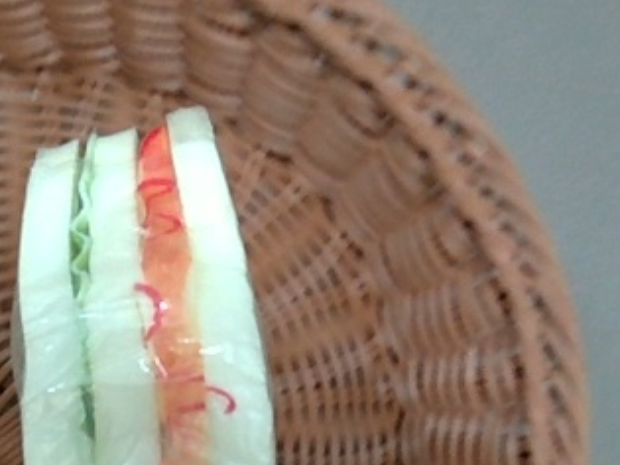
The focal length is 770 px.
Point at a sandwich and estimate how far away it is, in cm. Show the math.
Position in the image: (146, 438)
Edges: (25, 460), (274, 442)
Size in the image = √((274 − 25)² + (460 − 442)²) = 250 px
Real size ≈ 4.6 cm
Depth = focal length × real size ÷ size in the image = 770 × 4.6 ÷ 250 = 14.2 cm
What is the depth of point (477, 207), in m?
0.184
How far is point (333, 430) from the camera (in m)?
0.231
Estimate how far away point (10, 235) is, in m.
0.229
